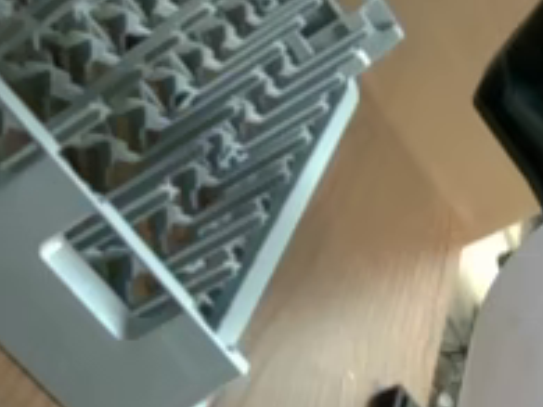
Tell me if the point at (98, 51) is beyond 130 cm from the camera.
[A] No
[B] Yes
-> A
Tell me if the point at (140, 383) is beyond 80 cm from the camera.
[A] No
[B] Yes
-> A
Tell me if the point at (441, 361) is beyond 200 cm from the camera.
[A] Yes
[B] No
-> B
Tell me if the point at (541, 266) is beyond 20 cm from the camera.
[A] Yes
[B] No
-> B
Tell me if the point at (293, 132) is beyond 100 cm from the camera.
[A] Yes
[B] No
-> B
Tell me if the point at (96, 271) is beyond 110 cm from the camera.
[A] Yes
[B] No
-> B
